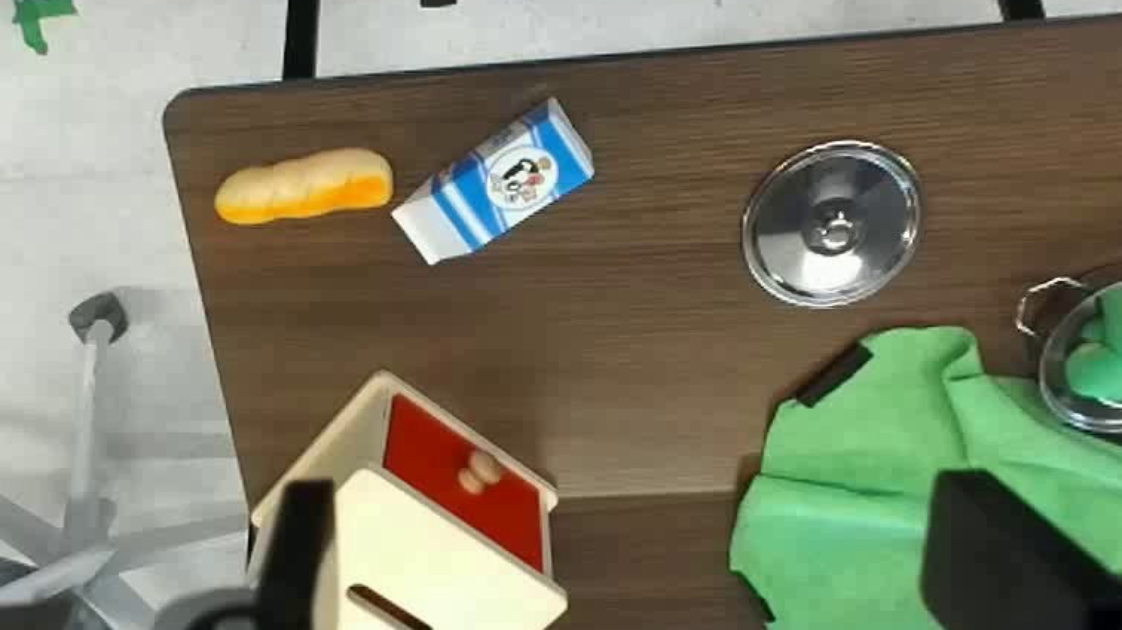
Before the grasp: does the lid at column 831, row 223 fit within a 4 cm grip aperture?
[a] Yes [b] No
b
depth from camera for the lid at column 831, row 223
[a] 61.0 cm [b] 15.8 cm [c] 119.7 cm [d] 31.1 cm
a
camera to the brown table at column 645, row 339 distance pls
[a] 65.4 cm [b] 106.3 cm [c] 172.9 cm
a
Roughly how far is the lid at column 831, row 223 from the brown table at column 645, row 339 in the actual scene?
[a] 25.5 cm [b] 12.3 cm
b
